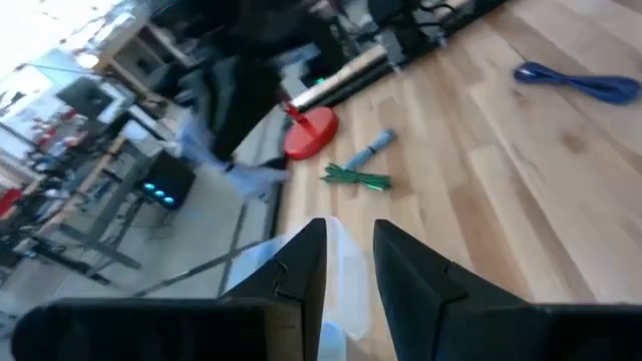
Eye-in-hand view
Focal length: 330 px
> At what distance from the camera does the spot at [135, 253] appear in metres?
about 3.447 m
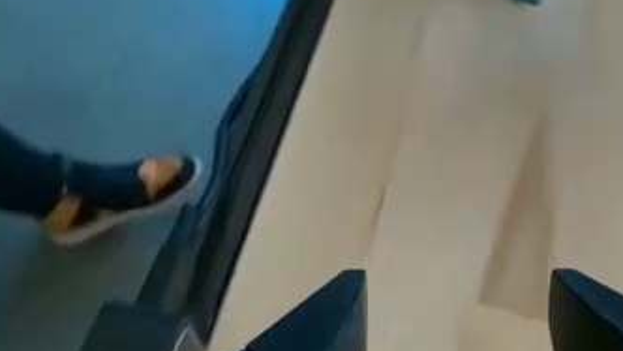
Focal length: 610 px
> At what distance from the camera does the spot at [267, 87] appear in metres?
about 0.296 m
